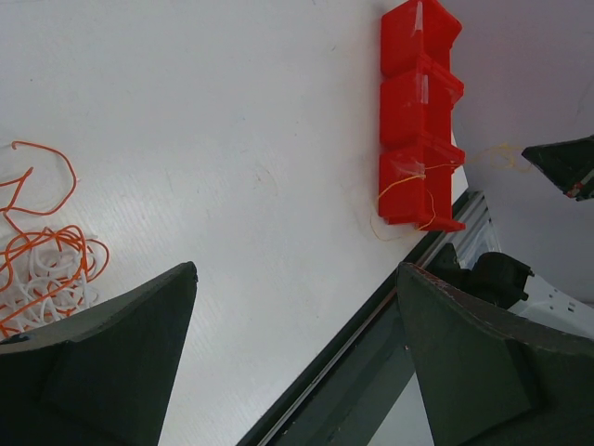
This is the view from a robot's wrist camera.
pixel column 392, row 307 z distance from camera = 572 millimetres
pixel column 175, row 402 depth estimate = 341 millimetres
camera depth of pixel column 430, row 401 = 112 millimetres
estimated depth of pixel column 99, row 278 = 305 millimetres
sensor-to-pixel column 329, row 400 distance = 471 millimetres
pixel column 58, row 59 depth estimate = 294 millimetres
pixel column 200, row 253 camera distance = 366 millimetres
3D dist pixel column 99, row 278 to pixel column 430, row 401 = 284 millimetres
